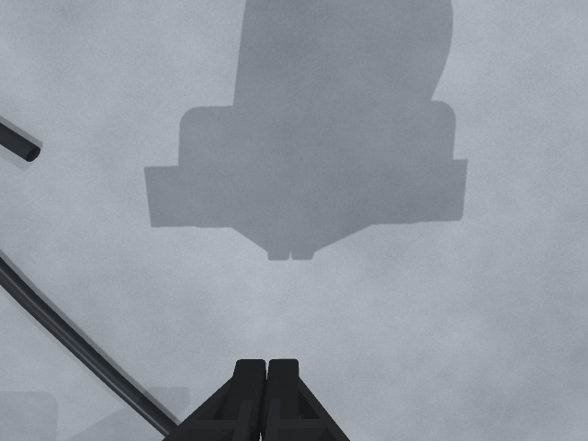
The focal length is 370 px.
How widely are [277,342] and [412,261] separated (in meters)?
0.066

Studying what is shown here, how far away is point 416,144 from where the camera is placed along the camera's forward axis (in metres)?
0.138

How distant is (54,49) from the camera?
13.2cm

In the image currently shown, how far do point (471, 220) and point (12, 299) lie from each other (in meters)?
0.191

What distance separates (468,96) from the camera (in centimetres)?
13.4

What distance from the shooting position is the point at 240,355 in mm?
161

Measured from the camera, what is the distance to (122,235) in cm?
14.8

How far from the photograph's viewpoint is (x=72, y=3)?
0.128 meters

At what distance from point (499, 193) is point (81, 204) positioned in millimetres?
162

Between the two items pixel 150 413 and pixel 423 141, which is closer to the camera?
pixel 423 141

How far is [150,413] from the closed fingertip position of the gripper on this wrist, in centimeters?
9.1

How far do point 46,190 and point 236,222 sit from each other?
75 millimetres

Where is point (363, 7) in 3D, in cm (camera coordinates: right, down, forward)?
(2.4, -7.3, 12.7)

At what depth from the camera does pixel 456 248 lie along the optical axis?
0.148 meters

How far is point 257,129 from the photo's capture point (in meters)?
0.138

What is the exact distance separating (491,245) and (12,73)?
19.1 cm

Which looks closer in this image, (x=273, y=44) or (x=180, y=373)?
(x=273, y=44)

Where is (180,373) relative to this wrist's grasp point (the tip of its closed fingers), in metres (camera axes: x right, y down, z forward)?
(-0.043, 0.025, 0.061)

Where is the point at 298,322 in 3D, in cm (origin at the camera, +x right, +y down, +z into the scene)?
(0.2, 4.3, 15.7)

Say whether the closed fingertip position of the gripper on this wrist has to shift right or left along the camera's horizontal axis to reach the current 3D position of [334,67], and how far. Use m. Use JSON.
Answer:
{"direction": "right", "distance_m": 0.022}

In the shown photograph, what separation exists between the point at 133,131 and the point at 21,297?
81 millimetres

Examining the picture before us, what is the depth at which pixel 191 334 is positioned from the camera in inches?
6.26

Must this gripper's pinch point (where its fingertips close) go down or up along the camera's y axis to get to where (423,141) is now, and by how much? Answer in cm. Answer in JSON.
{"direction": "up", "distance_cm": 7.2}

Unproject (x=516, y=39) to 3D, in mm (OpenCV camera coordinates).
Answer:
(78, -63, 129)
